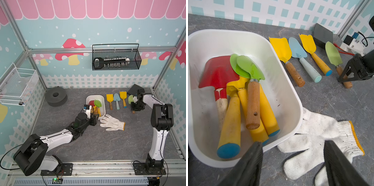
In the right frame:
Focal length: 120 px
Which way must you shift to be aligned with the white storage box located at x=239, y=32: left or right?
I'm going with left.
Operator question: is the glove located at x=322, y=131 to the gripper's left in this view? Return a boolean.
False
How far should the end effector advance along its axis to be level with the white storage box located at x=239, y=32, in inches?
8.7 in or so.
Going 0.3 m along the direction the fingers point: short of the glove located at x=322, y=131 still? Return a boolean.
False
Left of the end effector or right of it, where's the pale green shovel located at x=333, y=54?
The pale green shovel located at x=333, y=54? right.
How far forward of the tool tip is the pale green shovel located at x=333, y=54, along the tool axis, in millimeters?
Something like 376 mm.
